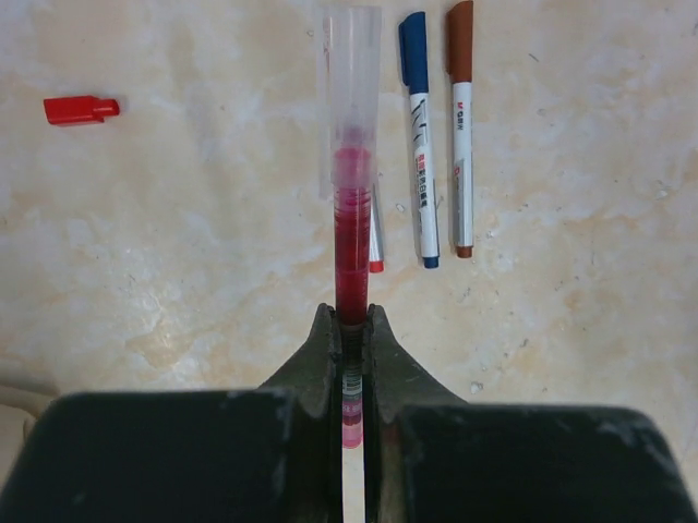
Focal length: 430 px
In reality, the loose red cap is 0.014 m wide.
